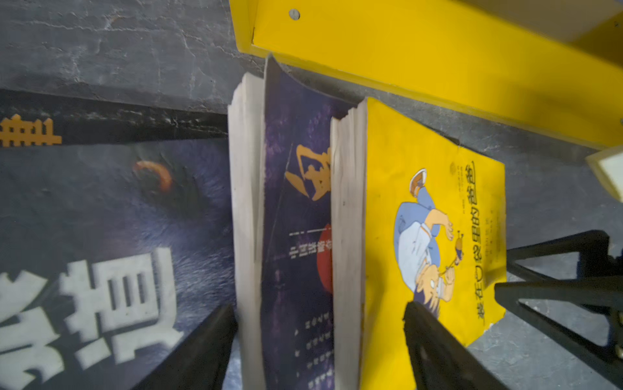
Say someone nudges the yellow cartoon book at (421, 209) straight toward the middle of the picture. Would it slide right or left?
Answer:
left
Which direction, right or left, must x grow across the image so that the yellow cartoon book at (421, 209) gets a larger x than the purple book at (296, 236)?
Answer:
right
